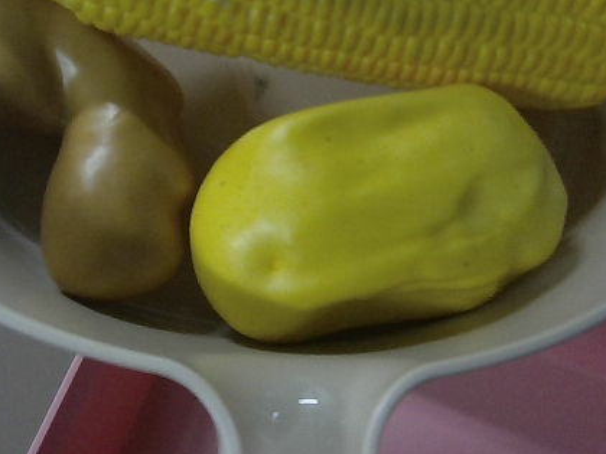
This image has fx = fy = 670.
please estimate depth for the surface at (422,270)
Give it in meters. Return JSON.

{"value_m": 0.145}

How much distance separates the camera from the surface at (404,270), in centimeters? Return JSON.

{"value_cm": 14.4}

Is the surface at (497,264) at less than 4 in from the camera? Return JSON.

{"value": false}

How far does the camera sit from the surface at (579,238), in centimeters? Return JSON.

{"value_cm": 17.0}

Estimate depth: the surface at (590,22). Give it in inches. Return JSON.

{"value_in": 6.5}

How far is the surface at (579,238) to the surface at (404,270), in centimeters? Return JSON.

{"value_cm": 5.3}

